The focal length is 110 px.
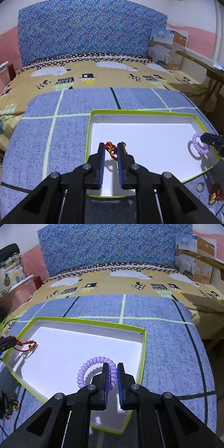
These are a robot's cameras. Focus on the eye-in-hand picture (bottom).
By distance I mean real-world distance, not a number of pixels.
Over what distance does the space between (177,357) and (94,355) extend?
14.1 cm

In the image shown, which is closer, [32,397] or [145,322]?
[32,397]

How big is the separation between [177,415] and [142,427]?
0.03 m

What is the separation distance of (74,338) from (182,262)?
129.5 centimetres

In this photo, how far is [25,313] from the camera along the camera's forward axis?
1.097 ft

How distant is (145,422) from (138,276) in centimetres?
83.0

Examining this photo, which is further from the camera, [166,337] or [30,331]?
[30,331]

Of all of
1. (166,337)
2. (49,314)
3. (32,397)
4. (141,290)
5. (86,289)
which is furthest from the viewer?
(86,289)

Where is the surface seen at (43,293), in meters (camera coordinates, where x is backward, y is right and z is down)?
(-0.653, -0.531, -0.333)

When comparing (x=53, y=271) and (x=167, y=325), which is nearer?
(x=167, y=325)

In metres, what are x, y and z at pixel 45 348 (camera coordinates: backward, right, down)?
(-0.193, -0.142, 0.026)

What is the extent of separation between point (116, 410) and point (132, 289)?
0.53 m

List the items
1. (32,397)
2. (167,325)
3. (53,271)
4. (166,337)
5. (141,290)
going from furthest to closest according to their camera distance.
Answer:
(53,271)
(141,290)
(167,325)
(166,337)
(32,397)

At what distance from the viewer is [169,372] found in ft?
0.46

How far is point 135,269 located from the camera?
2.868 feet

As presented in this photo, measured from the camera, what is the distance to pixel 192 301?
40.7cm

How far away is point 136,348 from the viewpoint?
176 mm

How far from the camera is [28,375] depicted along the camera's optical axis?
149mm

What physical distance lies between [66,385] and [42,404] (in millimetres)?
58

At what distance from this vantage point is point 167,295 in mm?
450

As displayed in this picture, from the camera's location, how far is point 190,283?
0.63 m

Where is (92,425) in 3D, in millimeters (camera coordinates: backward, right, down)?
(-80, -20, 93)

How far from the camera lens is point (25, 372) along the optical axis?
0.15m
